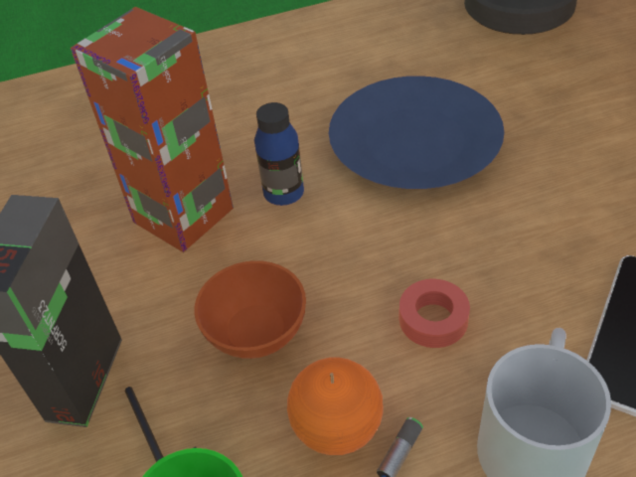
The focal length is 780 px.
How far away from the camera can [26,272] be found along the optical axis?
0.513 meters

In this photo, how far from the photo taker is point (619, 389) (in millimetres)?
603

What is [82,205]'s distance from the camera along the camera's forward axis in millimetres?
797

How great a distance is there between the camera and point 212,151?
27.97 inches

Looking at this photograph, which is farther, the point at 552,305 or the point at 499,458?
the point at 552,305

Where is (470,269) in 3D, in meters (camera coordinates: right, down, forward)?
(0.138, 0.028, 0.704)

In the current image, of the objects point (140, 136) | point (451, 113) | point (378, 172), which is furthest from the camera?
point (451, 113)

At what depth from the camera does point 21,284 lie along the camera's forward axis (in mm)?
509

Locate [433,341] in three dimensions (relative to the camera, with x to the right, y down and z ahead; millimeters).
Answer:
(96, 85, 643)

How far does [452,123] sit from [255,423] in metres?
0.400

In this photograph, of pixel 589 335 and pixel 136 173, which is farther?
pixel 136 173

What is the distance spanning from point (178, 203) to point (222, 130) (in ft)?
0.598

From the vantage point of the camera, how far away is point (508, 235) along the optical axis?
728 mm

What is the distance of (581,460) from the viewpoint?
1.691ft

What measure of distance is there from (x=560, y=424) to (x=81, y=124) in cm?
60.7

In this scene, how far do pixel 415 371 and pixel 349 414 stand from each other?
107mm

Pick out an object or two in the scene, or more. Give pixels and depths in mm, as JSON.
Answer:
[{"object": "box", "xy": [157, 124], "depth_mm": 637}, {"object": "plate", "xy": [416, 132], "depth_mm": 830}]

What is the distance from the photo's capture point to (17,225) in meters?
0.532
